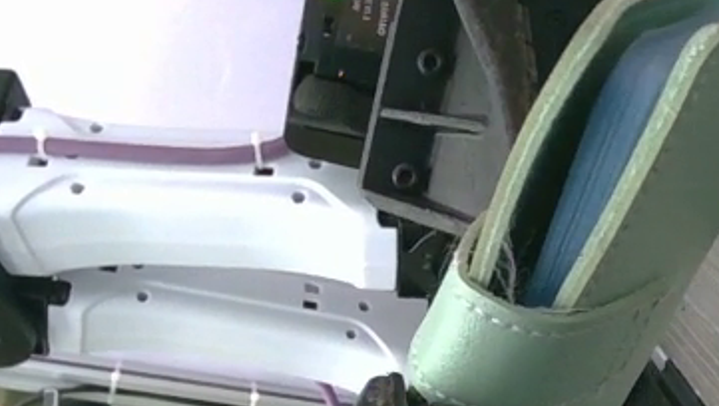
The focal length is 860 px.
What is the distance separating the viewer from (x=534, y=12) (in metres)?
0.249

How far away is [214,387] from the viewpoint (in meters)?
0.794

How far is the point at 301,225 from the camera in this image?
1.218 feet

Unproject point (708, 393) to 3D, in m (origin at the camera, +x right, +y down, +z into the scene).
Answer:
(0.189, 0.102, 0.444)

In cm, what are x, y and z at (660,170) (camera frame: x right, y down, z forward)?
(4.0, -0.4, 11.1)

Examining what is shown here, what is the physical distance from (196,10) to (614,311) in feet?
2.064

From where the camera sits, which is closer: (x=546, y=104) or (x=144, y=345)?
(x=546, y=104)

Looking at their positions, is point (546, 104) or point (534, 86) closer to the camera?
point (546, 104)

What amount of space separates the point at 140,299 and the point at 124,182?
88 mm

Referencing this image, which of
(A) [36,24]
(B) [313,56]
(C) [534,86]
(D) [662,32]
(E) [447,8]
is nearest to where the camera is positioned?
(D) [662,32]

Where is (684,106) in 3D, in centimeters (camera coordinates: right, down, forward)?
(4.1, -1.2, 10.8)

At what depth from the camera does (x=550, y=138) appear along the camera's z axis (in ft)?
0.394

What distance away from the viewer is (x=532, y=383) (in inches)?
4.75

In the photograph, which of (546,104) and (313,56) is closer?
(546,104)

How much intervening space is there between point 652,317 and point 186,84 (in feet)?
2.084

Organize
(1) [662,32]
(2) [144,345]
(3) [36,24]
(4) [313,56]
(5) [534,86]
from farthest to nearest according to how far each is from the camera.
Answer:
(3) [36,24] > (2) [144,345] > (4) [313,56] > (5) [534,86] > (1) [662,32]

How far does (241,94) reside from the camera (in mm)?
729

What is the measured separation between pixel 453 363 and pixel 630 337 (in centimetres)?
2.7

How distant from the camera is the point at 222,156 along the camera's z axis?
37.3 cm

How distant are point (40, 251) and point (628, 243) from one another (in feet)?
1.068

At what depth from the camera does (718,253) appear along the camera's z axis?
46.3 cm

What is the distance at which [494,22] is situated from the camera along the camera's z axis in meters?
0.191
